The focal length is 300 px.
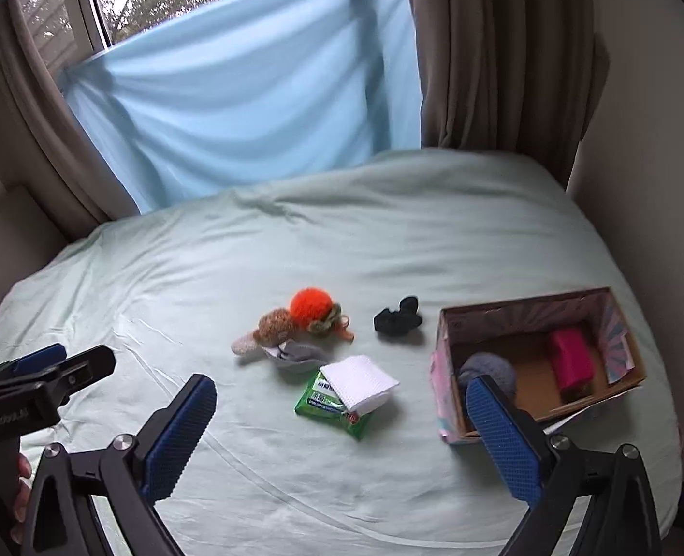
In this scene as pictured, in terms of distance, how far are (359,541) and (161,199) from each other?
1328 millimetres

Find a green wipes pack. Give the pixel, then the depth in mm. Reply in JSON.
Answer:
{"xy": [332, 406], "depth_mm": 388}

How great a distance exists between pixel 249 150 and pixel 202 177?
22.8 cm

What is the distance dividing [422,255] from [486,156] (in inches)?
15.03

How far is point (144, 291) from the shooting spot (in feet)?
2.090

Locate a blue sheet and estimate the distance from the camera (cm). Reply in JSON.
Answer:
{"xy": [252, 108], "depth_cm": 84.4}

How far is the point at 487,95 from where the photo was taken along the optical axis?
0.645 metres

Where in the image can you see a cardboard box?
(450,350)

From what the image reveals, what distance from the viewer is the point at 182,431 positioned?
0.079 m

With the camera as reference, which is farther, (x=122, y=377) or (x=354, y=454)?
(x=122, y=377)

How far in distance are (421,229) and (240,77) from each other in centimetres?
74.8

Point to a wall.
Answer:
(653, 157)

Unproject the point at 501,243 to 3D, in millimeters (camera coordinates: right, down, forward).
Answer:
(330, -76, 549)

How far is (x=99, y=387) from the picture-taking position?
1.550 feet

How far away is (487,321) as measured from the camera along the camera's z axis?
39.0cm

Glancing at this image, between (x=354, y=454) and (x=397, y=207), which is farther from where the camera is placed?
(x=397, y=207)

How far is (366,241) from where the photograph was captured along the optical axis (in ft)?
2.016

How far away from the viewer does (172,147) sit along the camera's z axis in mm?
907

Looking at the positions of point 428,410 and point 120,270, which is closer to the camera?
point 428,410

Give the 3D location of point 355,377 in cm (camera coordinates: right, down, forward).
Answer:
(2.0, 14.1, 40.5)

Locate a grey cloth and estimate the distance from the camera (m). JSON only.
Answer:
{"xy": [297, 356], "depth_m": 0.442}

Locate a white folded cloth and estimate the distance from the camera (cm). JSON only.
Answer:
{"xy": [361, 383], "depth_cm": 39.1}

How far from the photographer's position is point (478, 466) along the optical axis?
317 millimetres
